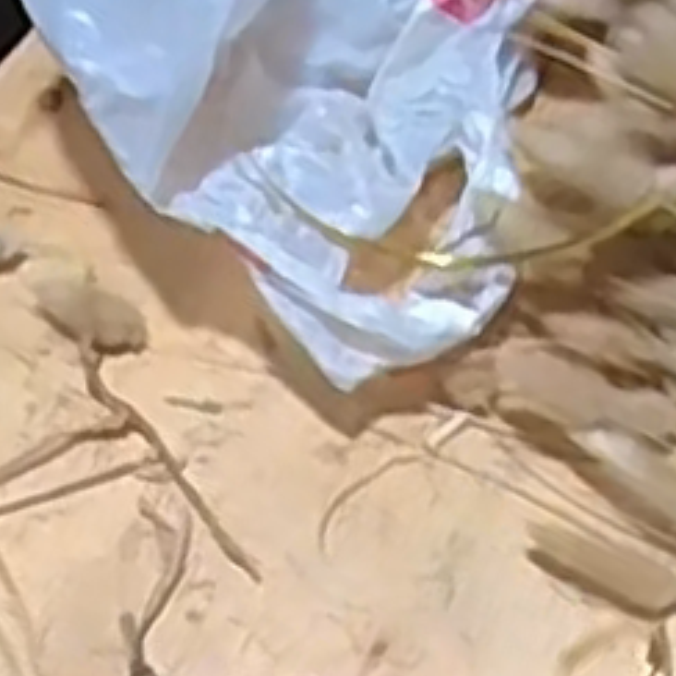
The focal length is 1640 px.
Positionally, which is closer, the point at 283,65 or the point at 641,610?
the point at 641,610

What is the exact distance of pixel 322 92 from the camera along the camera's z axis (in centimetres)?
52.9

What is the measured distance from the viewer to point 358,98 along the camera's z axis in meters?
0.544

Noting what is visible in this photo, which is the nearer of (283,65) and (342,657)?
(342,657)

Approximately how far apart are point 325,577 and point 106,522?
6.7 cm

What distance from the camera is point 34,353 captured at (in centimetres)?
51.5

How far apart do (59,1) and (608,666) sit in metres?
0.252

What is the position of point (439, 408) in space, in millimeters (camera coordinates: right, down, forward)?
(31, 22, 501)

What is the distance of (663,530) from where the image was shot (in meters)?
0.467

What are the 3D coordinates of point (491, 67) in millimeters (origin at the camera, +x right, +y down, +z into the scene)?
(50, -88, 530)

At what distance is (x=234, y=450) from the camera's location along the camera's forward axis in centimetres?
49.5

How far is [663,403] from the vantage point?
48.5cm

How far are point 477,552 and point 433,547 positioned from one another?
0.013 meters

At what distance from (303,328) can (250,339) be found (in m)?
0.048

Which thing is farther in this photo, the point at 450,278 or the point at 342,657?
the point at 450,278

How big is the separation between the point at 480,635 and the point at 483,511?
0.133 feet

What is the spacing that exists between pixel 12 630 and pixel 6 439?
6.3 centimetres

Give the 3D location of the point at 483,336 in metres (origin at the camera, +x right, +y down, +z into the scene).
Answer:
(0.044, 0.000, 0.493)

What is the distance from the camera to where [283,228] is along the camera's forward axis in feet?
1.594

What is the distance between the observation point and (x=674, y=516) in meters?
0.461

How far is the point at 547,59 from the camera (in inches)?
22.78
